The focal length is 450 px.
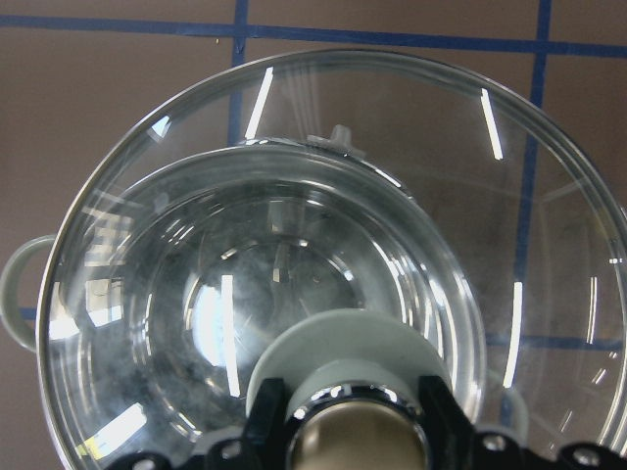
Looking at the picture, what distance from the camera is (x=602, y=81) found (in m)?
0.36

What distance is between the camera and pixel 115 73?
36.3cm

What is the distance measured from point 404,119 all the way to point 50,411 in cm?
29.8

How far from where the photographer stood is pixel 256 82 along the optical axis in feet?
0.67

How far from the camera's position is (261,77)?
20.2 centimetres

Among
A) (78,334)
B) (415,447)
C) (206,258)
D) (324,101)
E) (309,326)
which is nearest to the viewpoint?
(415,447)

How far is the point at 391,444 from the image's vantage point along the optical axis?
11.8cm

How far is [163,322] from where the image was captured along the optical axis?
0.23m

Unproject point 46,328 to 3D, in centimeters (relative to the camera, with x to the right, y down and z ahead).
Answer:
(-11.7, 4.1, 19.3)

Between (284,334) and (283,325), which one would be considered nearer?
(284,334)

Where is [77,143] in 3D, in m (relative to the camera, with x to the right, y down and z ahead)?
(-0.196, -0.072, 0.367)

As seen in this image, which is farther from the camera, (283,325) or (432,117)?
(432,117)

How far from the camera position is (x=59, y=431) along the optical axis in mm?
188

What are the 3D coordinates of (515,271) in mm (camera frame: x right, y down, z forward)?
(160, 33, 369)

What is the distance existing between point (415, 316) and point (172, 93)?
0.856 feet

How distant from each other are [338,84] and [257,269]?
7.20 inches

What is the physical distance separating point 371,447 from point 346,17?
0.33 m

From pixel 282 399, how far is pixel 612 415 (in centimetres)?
17.2

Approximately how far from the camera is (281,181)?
0.22m

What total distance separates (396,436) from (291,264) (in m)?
0.14

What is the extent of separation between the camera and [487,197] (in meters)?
0.37

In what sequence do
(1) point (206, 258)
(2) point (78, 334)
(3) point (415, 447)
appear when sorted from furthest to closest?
(1) point (206, 258)
(2) point (78, 334)
(3) point (415, 447)

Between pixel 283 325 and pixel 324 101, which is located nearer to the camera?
pixel 283 325
